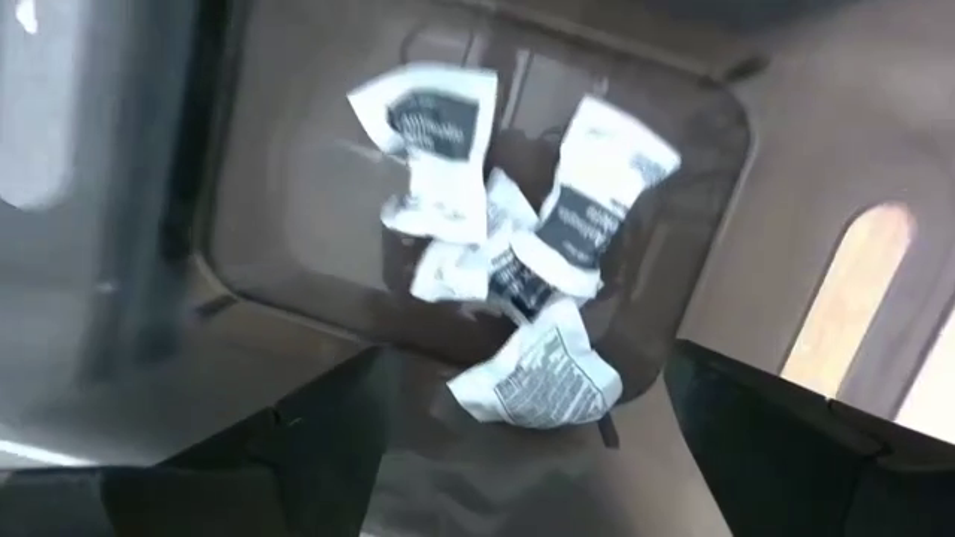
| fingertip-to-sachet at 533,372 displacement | 5mm right / 23mm down / 31mm forward. |
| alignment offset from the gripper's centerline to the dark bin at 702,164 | 61mm right / 35mm up. |
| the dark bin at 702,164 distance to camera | 157mm. |
